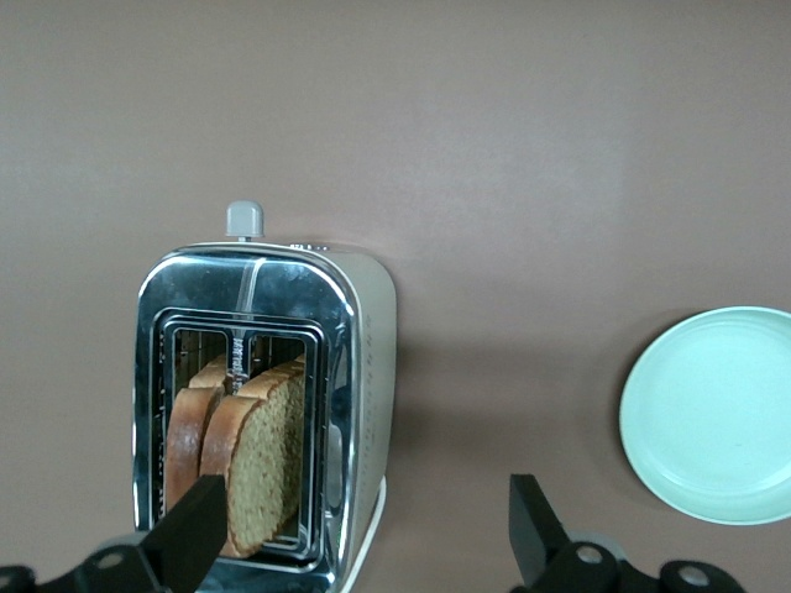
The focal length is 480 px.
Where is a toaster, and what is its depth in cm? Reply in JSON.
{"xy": [251, 302], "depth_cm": 29.7}
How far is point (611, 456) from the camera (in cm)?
46.0
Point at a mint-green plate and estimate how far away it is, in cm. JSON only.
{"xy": [707, 389], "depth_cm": 43.6}
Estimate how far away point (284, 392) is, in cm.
31.3
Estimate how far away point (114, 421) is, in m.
0.527
